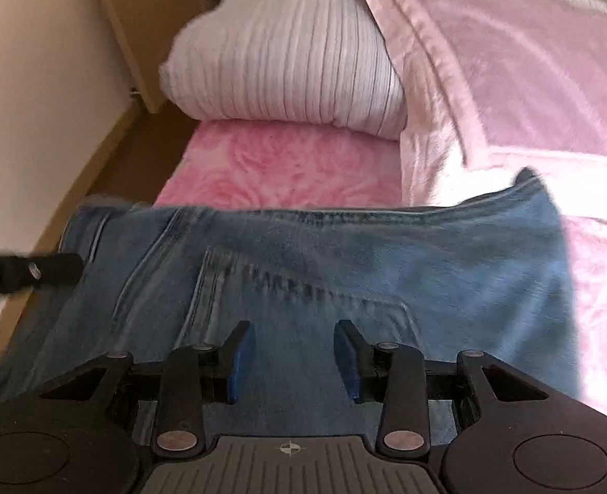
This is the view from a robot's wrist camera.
**Which object has the greater depth, the pink bed at (270, 168) or the spot at (592, 323)? Reply in plain English.**
The pink bed at (270, 168), by depth.

**What is the distance between the camera and the spot at (112, 367)? Reply in plain English.**
Around 8.0 cm.

**What distance separates the spot at (24, 106) from the camera? Reply in plain English.**
94.4 cm from the camera.

**The spot at (14, 89) — depth? Reply in plain English.**
The spot at (14, 89) sits about 88.3 cm away.

**Is the spot at (360, 80) less than 98 cm from the camera? (yes/no)**
yes

**Tell me the distance between the pink bed at (270, 168) and the spot at (360, 80). Reply in plain English.**
They're about 16.8 cm apart.

